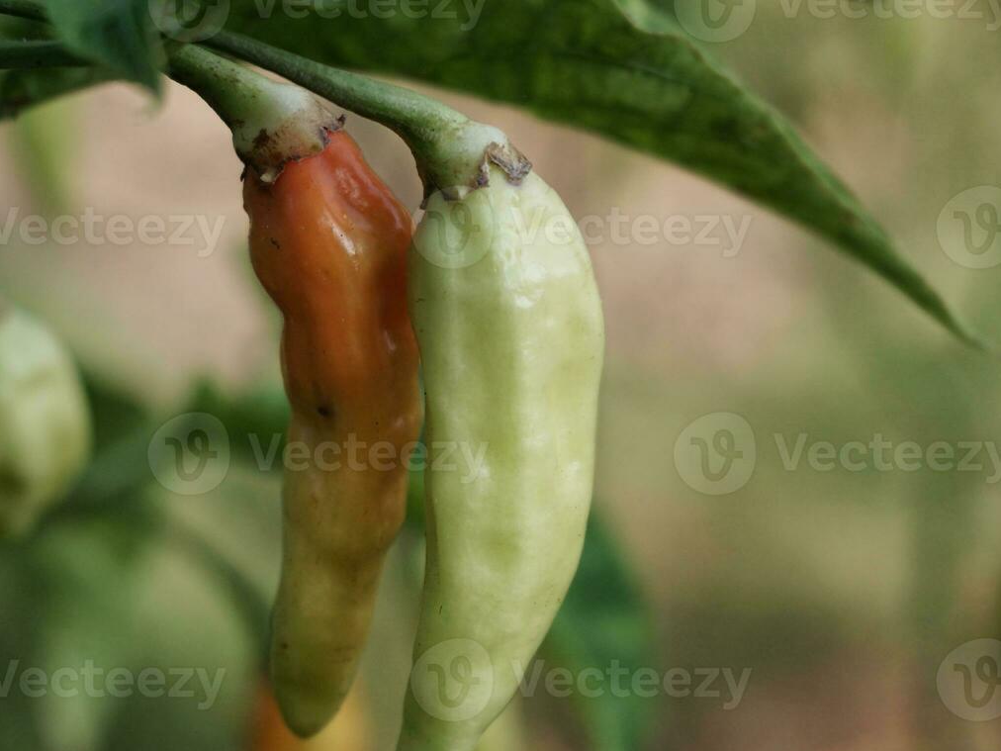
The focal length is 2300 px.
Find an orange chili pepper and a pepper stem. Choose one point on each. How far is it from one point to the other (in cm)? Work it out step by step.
Orange chili pepper: pixel (334, 408), depth ≈ 15.5 cm
Pepper stem: pixel (400, 112), depth ≈ 14.8 cm
Difference in the image plane ≈ 1.9 cm
Depth difference = 15.5 − 14.8 = 0.7 cm
Distance = √(difference in the image plane² + depth difference²) = √(1.9² + 0.7²) = 2.0 cm
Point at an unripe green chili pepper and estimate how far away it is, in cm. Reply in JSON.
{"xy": [506, 445], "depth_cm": 15.1}
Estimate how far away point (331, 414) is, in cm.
15.6
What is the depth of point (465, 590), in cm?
15.3
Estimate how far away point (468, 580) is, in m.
0.15
